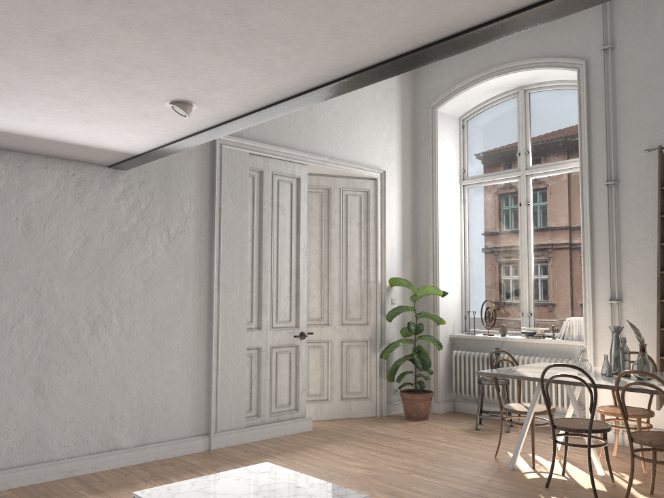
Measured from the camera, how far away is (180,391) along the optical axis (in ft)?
17.5

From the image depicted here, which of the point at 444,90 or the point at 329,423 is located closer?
the point at 329,423

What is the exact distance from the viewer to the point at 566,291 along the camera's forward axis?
672cm

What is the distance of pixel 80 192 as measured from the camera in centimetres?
484

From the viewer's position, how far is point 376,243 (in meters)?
7.20

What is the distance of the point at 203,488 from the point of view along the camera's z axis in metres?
3.11

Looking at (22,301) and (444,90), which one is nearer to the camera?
(22,301)

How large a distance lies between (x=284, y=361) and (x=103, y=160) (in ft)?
8.75

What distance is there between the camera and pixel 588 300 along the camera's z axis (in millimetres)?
6014

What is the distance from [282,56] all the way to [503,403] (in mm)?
5448

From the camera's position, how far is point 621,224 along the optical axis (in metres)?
5.83

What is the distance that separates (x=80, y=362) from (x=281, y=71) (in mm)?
3090

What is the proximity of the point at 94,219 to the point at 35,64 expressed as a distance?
7.28 ft

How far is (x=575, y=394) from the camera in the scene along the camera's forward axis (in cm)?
527

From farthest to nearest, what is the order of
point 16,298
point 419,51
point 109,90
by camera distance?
point 16,298 → point 109,90 → point 419,51

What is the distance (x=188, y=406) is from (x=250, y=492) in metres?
2.50

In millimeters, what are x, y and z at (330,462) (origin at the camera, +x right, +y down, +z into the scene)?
(-9, 1798, 5065)

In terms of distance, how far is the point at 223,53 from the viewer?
2.70 meters

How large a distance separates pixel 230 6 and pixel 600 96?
16.2 ft

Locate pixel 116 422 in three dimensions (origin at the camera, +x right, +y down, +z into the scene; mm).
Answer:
(-1760, 1421, 4923)

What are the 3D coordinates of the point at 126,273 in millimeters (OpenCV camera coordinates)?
(-1719, 203, 5060)

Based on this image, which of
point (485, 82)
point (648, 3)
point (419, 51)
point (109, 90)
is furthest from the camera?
point (485, 82)

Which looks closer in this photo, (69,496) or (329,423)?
(69,496)
